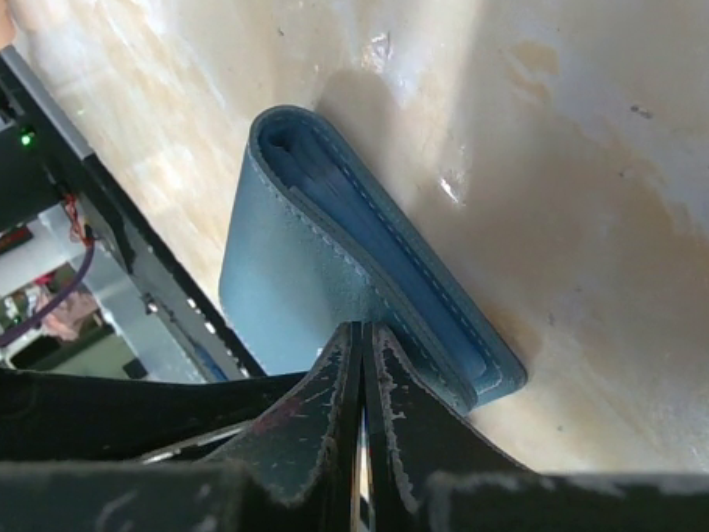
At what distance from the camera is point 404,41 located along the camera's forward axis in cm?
10.7

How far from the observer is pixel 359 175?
138mm

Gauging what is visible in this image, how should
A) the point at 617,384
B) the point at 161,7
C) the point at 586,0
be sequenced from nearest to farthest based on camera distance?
the point at 586,0, the point at 617,384, the point at 161,7

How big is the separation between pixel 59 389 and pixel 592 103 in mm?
96

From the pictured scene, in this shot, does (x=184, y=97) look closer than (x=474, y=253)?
No

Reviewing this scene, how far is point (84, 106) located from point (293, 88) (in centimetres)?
24.3

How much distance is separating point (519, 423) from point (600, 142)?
8.1 cm

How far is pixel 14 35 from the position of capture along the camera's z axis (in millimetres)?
372

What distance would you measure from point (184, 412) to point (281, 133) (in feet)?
0.197

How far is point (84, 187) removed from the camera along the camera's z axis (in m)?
0.449

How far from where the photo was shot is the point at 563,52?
0.270 ft

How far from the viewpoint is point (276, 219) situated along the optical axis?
0.149 m

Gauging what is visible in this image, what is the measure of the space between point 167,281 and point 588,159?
1.188 ft

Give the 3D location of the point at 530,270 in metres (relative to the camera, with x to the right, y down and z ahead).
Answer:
(0.030, 0.001, 0.114)

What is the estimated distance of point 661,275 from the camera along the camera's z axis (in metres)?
0.090

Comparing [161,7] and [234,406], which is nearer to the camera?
[234,406]

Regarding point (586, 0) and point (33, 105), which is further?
point (33, 105)

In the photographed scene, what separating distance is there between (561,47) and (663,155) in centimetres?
1.8

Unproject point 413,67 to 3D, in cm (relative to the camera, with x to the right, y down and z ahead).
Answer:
(1.0, -3.2, 10.9)

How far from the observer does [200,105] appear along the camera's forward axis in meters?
0.203

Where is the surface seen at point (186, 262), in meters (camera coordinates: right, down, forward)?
(-0.087, -0.002, 0.354)

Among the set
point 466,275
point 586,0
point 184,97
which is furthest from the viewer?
point 184,97

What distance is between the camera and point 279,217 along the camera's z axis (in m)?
0.148
